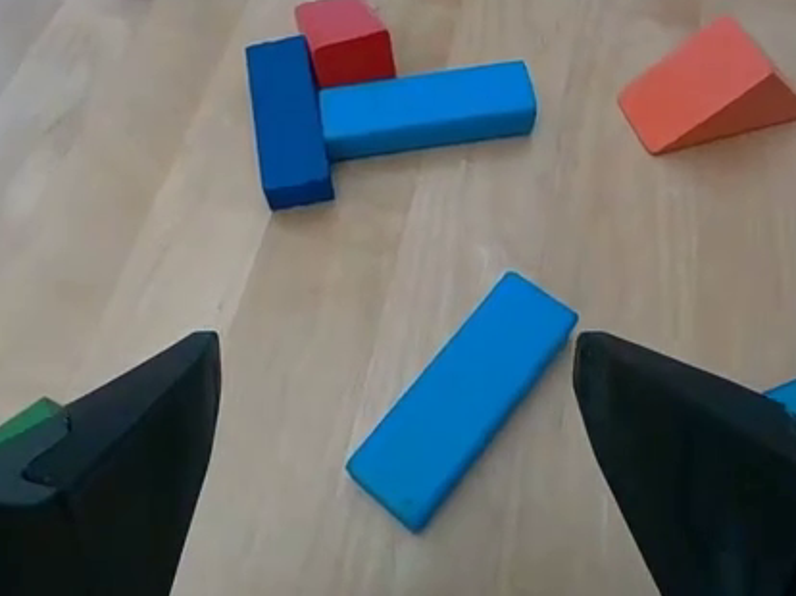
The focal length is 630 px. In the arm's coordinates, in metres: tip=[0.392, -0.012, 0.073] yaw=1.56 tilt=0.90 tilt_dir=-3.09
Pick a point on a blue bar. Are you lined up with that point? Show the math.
Blue bar: pixel (468, 402)
Going straight down, the gripper lands at: (394, 462)
Offset right in the image ≈ 0.021 m
Offset up in the image ≈ 0.015 m
Image right, in the arm's axes = (cos(yaw), sin(yaw)) = (cos(1.56), sin(1.56)) = (0.011, 1.000)
Image up, in the arm's axes = (-sin(yaw), cos(yaw)) = (-1.000, 0.011)
Move = offset right · image right + offset up · image up = 0.021 · (0.011, 1.000) + 0.015 · (-1.000, 0.011) = (-0.015, 0.021) m
New position = tip + move = (0.392, -0.012) + (-0.015, 0.021) = (0.377, 0.009) m
Length of the move = √((-0.015)² + 0.021²) = 0.026 m
Lined up (within 0.02 m)? 0.026 ≥ 0.02, so no
